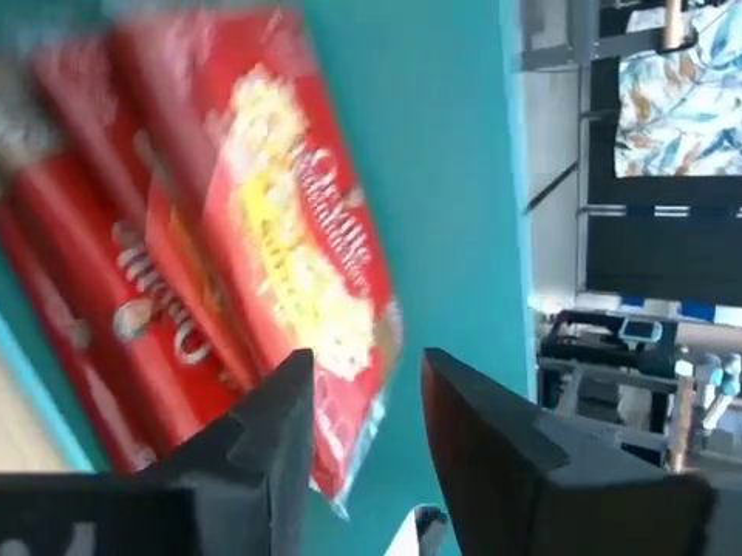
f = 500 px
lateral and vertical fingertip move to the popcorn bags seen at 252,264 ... left by 34 millimeters and up by 5 millimeters
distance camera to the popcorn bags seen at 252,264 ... 157 millimeters
